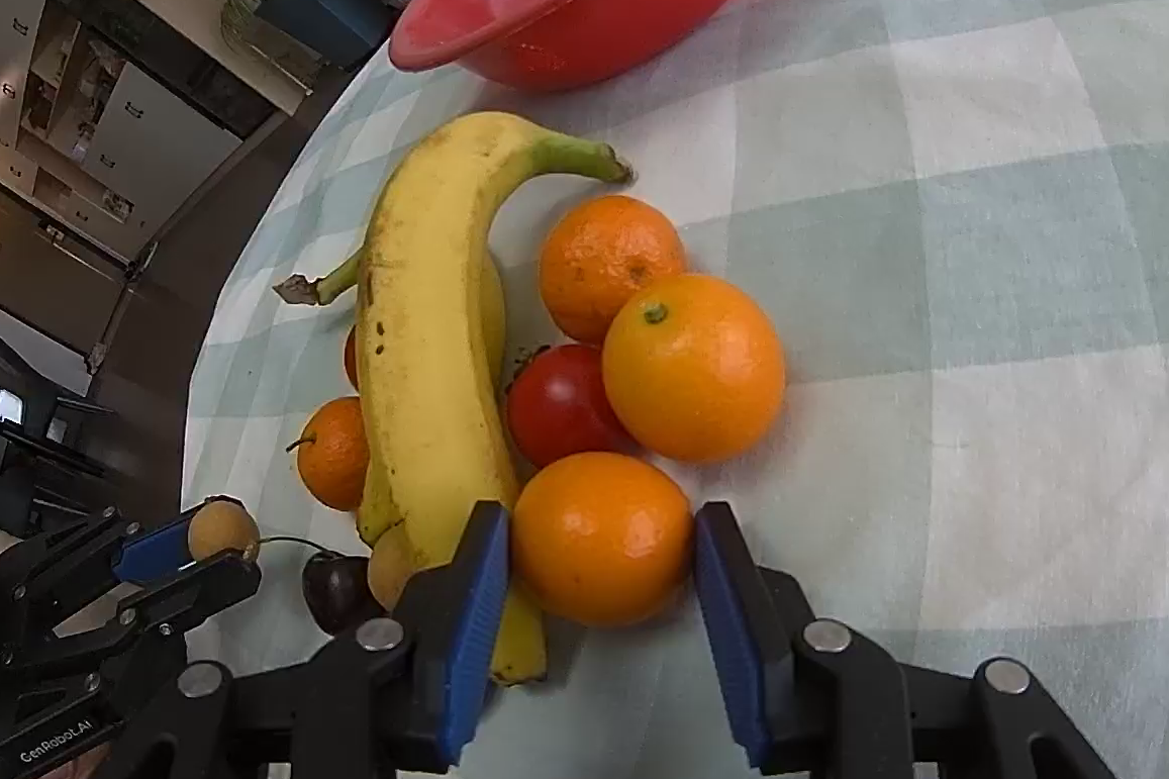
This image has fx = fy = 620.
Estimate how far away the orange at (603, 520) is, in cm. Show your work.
Physical size ≈ 3.4 cm
Opposite edges: (595, 627), (609, 452)
Size in the image = √((609 - 595)² + (627 - 452)²) = 176 px
Distance from the camera = focal length · physical size / size in the image = 620 · 3.4 / 176 = 12.0 cm
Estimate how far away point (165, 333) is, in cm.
254.4
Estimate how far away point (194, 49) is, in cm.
225.4
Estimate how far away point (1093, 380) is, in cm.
9.2
